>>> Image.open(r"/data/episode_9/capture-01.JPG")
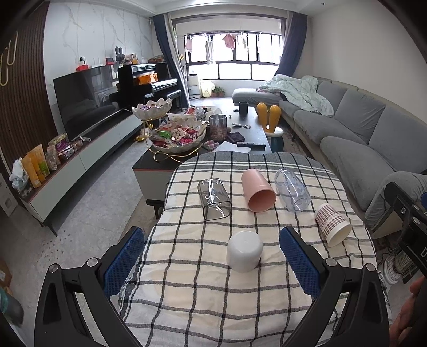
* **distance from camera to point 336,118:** 1.437 m
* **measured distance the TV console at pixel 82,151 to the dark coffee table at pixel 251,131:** 1.442 m
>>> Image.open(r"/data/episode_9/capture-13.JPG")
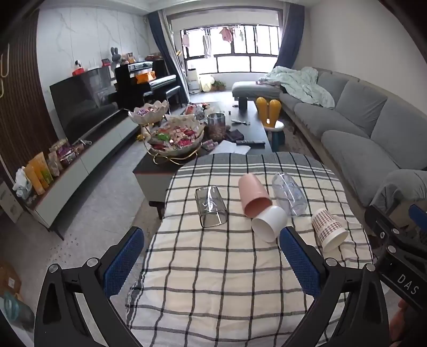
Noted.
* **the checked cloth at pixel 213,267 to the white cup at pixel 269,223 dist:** 0.150 m
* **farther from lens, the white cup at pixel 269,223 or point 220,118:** point 220,118
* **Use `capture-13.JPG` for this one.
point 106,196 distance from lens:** 1.265 m
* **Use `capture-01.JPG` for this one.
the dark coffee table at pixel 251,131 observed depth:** 1.045 m
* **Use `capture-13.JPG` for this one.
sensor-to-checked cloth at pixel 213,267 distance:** 0.316 m
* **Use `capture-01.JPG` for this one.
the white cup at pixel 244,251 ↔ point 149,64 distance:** 3.157 m
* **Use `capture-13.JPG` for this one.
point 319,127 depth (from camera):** 1.079 m
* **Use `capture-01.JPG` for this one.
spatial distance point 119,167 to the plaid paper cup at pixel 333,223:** 1.818 m
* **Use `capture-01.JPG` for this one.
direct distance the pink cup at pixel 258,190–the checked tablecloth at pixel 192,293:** 0.257 m
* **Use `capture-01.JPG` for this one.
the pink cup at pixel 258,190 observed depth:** 0.357 m
